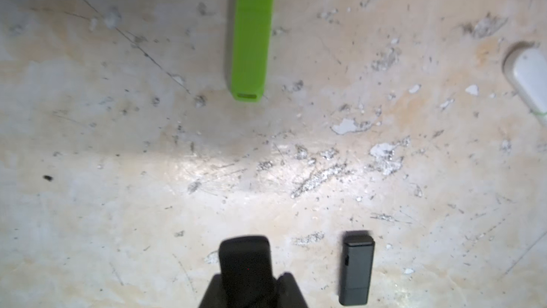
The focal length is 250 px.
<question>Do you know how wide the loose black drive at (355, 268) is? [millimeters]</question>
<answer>21 mm</answer>
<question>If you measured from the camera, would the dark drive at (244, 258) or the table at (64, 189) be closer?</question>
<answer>The dark drive</answer>
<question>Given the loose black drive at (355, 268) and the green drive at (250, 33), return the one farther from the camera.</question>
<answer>The loose black drive</answer>
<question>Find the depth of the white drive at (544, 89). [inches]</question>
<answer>5.5 in</answer>
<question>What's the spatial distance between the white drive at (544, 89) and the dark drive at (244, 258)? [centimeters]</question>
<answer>18.4 cm</answer>
